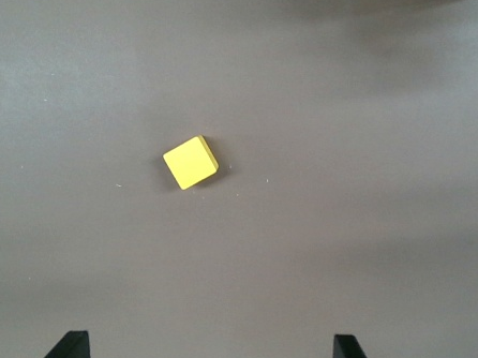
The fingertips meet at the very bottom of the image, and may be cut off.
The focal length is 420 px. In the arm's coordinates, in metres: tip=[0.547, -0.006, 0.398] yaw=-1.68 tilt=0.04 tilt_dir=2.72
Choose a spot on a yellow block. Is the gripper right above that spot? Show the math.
Yellow block: at (191, 162)
Spot straight below the gripper: (235, 192)
Error right in the image ~ -0.050 m
Error up in the image ~ 0.046 m
Image right, in the arm's axes = (cos(yaw), sin(yaw)) = (cos(-1.68), sin(-1.68)) = (-0.109, -0.994)
Image up, in the arm's axes = (-sin(yaw), cos(yaw)) = (0.994, -0.109)
Move = error right * image right + error up * image up = -0.050 * (-0.109, -0.994) + 0.046 * (0.994, -0.109) = (0.051, 0.045) m
New position = tip + move = (0.547, -0.006) + (0.051, 0.045) = (0.598, 0.039) m
Length of the move = sqrt(0.051**2 + 0.045**2) = 0.068 m
Lined up (within 0.02 m)? 0.068 >= 0.02, so no
